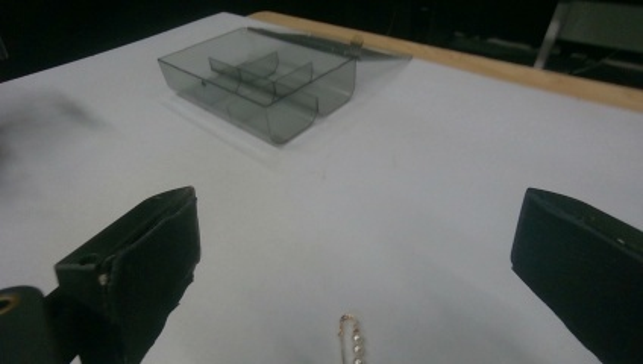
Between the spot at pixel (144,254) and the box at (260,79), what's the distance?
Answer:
About 14.1 in apart.
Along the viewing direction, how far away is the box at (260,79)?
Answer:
Roughly 15.5 in.
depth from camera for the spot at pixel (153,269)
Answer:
I'd say 2.6 in.
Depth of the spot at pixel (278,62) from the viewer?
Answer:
About 16.1 in from the camera.
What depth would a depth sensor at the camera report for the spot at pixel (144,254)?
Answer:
Close to 2.5 in.
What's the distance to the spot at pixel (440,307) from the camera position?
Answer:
Maybe 7.2 in.
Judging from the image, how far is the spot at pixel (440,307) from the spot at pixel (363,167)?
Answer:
My estimate is 5.0 in.
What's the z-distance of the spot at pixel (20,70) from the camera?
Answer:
Looks like 19.1 in.
